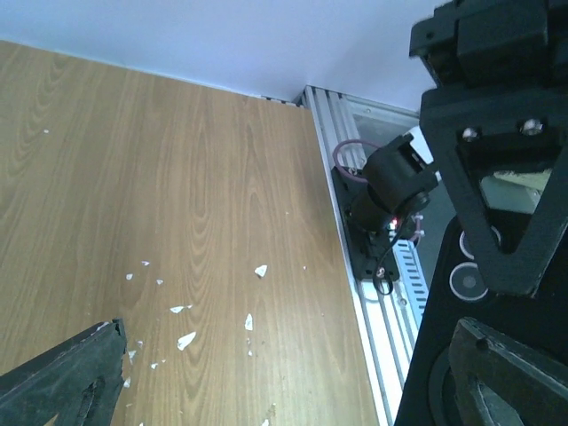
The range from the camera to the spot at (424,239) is 563 mm.
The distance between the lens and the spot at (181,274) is 392 mm.
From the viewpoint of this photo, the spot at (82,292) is 346 mm away.
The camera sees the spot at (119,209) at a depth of 409 mm.
